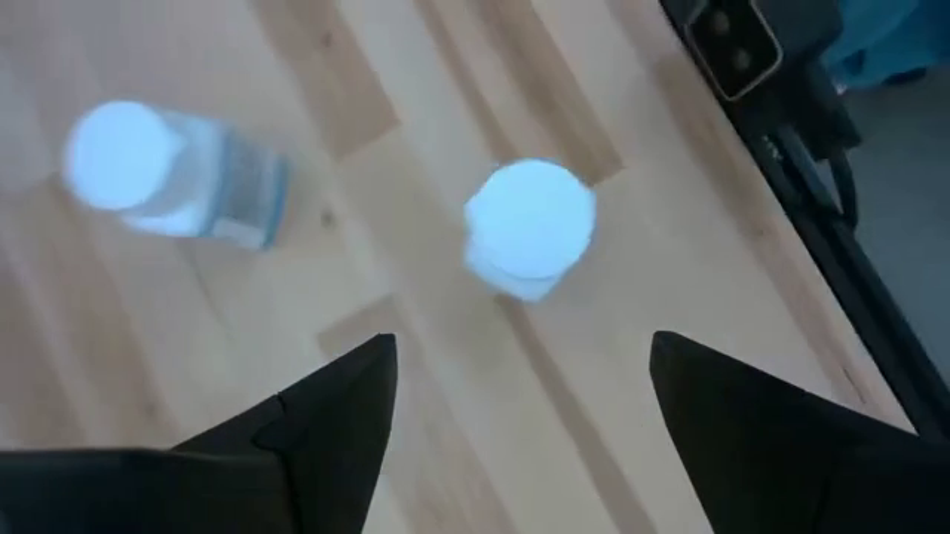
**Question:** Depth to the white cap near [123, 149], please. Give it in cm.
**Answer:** 16.9 cm

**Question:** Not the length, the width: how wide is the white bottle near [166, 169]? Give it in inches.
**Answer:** 1.9 in

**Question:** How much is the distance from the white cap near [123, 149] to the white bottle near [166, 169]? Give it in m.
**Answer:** 0.018 m

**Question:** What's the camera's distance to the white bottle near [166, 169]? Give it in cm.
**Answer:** 16.7 cm

